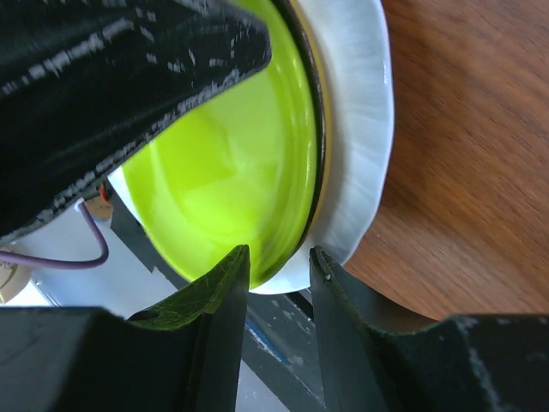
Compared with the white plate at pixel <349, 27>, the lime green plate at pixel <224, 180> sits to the left in the photo.
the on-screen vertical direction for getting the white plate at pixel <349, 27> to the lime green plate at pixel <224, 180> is down
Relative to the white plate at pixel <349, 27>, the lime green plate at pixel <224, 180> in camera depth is farther.
